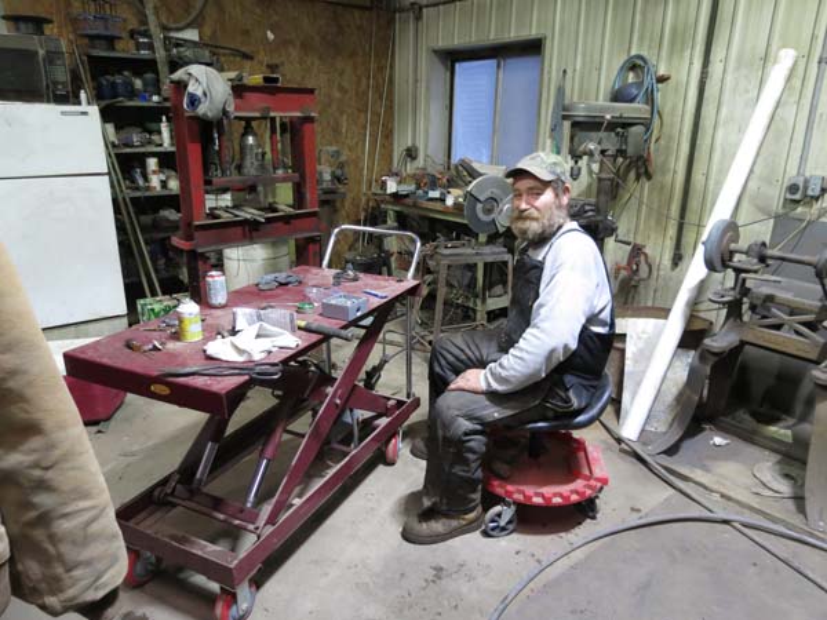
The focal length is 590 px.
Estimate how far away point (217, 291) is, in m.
2.029
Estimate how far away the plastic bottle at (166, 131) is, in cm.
407.8
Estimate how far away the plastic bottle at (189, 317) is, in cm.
176.1
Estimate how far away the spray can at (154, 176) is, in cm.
408.6
